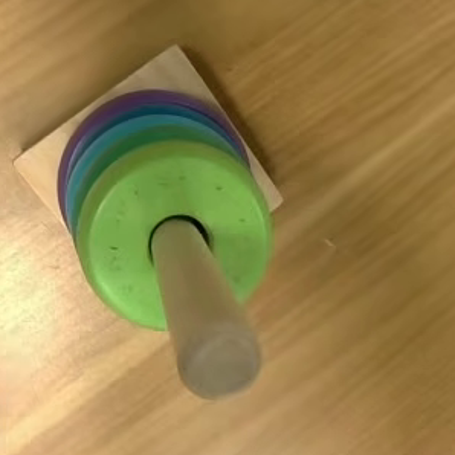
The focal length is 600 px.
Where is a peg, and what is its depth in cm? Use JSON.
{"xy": [200, 309], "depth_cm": 10.2}
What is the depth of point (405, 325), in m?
0.318
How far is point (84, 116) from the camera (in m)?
0.242
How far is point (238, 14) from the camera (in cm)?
26.6
